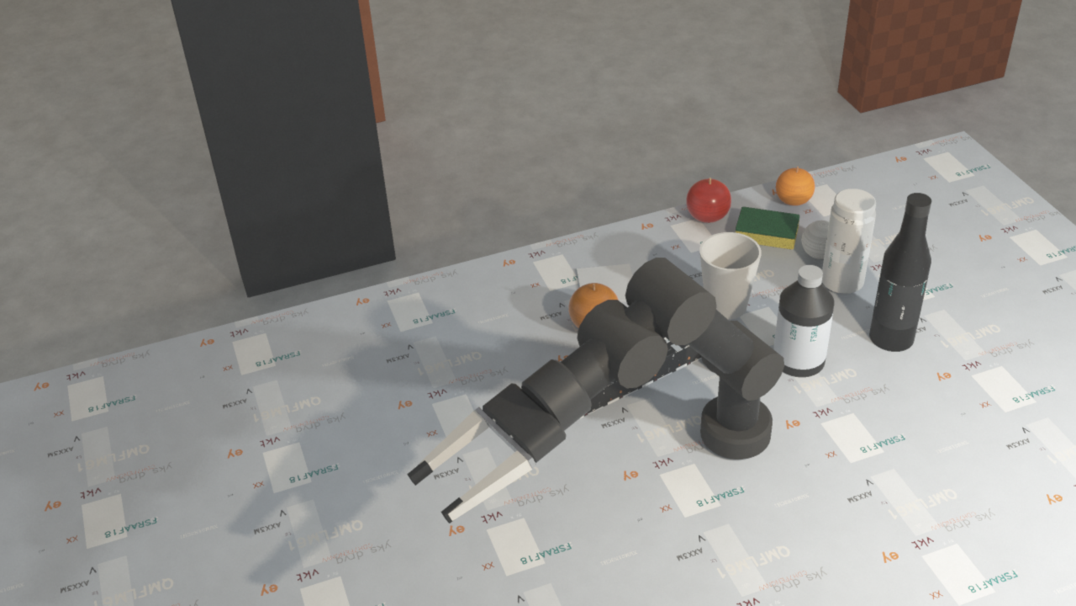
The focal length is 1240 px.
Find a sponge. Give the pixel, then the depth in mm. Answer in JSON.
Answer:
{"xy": [768, 226], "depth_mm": 1842}

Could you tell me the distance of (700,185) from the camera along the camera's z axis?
1.87 meters

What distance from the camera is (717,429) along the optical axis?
152.5 cm

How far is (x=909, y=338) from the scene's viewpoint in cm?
165.6

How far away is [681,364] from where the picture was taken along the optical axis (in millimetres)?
1653

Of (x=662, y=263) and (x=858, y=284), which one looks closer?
(x=662, y=263)

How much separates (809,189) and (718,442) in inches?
21.19

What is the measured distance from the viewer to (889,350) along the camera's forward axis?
1.67 metres

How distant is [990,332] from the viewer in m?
1.69

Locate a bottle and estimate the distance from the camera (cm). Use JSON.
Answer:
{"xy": [804, 323], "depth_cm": 157.6}

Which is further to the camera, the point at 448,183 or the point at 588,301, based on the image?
the point at 448,183

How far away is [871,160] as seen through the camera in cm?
200.6

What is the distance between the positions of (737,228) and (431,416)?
1.827 feet

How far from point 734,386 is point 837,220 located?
35.7 cm

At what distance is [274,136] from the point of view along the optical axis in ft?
9.00

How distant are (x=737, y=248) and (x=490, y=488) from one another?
2.087 ft

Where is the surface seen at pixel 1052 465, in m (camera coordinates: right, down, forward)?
(0.627, 0.198, 1.506)

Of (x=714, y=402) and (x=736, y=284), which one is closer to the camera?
(x=714, y=402)

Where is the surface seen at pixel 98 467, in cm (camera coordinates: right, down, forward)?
(-55.5, 20.8, 156.5)
